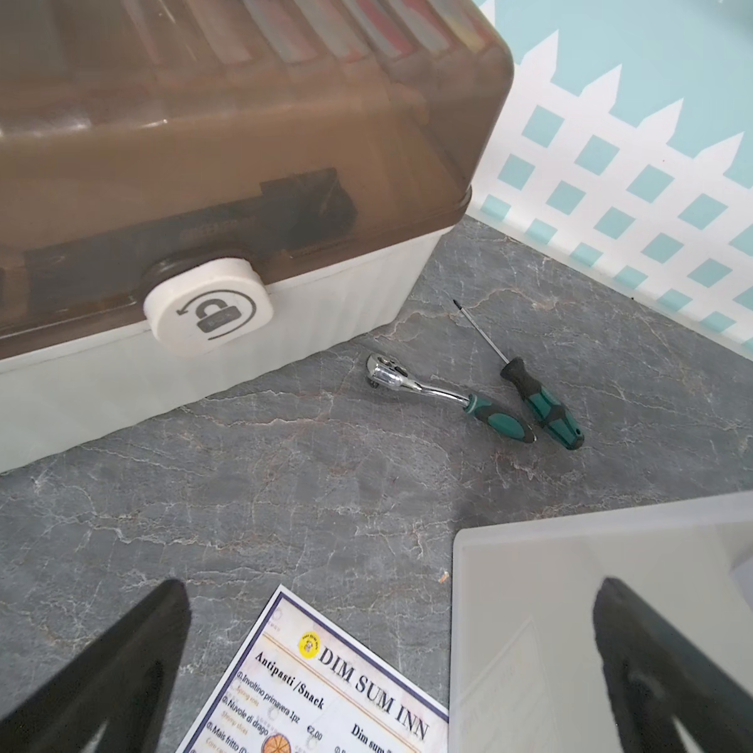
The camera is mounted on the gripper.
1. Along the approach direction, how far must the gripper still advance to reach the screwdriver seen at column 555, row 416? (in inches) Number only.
9.2
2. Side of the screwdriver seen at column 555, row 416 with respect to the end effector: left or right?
right
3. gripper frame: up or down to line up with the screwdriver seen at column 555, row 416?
down
